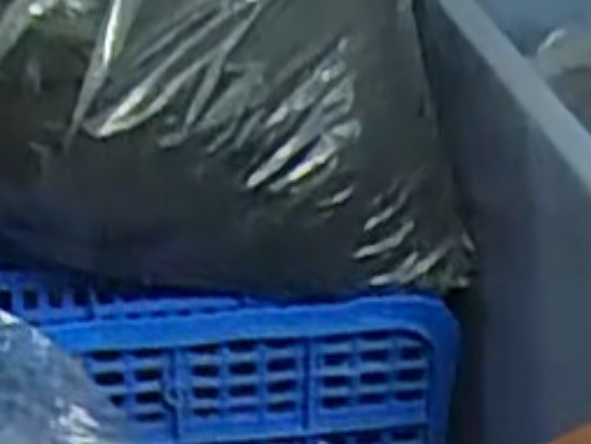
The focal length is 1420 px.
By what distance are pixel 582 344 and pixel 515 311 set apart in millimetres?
70

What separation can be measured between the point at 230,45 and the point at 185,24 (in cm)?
3.4

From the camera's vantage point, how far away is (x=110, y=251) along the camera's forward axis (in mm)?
947

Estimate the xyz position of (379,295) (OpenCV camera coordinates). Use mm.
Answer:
(59, 52, 1005)

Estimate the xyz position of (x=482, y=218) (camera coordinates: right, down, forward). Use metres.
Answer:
(0.130, -0.002, 1.001)

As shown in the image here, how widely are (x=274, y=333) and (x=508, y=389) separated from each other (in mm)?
211

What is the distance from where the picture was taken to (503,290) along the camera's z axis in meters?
1.02

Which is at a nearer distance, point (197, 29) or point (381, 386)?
point (197, 29)

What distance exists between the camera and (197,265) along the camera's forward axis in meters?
0.96

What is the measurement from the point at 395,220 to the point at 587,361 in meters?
0.21

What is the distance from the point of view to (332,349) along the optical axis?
3.328 feet

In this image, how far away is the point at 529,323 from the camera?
1049mm

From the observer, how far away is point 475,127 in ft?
3.25

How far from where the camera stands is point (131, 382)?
0.98m

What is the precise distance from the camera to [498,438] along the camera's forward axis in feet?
3.69

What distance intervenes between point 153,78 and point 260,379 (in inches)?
9.97

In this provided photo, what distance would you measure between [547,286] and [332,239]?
0.533 feet

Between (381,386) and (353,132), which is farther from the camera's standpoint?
(381,386)

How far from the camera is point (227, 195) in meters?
0.93

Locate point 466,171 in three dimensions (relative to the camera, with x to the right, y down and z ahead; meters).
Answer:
(0.118, -0.035, 0.995)
